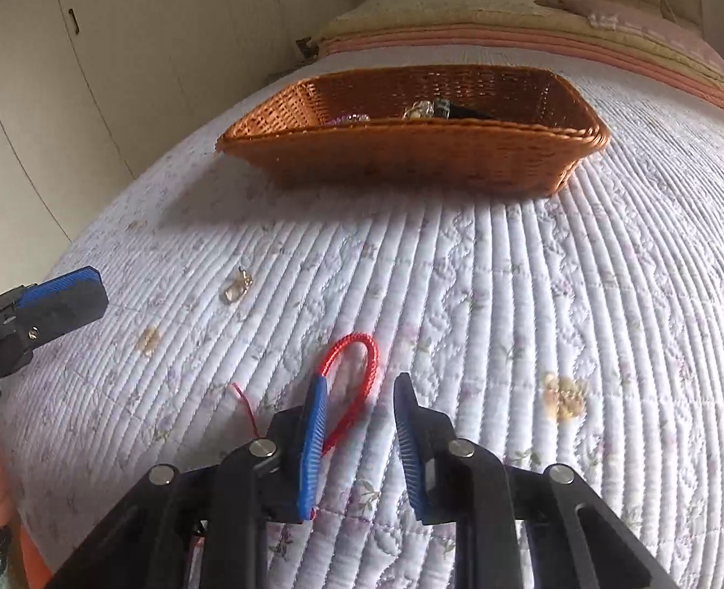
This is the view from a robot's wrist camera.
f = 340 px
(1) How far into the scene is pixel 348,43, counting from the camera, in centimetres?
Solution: 94.4 cm from the camera.
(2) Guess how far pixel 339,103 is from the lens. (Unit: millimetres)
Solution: It's roughly 336 mm from the lens.
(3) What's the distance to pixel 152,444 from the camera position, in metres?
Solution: I'd estimate 0.137 m.
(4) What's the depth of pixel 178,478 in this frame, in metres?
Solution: Estimated at 0.065 m.
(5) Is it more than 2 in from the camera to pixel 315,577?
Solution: Yes
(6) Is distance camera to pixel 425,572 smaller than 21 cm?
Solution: Yes
